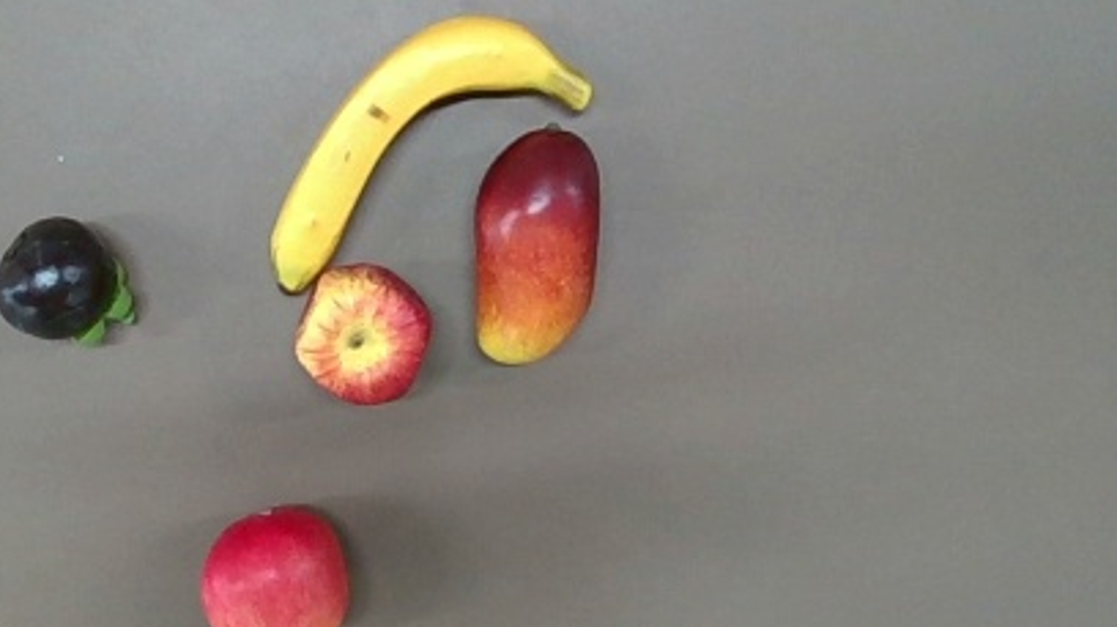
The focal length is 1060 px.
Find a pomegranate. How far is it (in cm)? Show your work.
Position in the image: (272, 568)
Opposite edges: (203, 567), (347, 600)
Apparent size = √((347 − 203)² + (600 − 567)²) = 148 px
True size ≈ 7.7 cm
Distance = focal length × true size / apparent size = 1060 × 7.7 / 148 = 55.1 cm
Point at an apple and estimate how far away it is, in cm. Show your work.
Position in the image: (362, 332)
Opposite edges: (339, 395), (388, 273)
Apparent size = √((388 − 339)² + (395 − 273)²) = 131 px
True size ≈ 6.5 cm
Distance = focal length × true size / apparent size = 1060 × 6.5 / 131 = 52.6 cm
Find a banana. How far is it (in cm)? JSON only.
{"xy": [472, 53], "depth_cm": 52.9}
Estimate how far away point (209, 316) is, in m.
0.58
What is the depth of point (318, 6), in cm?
55.8
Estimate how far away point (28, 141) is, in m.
0.57
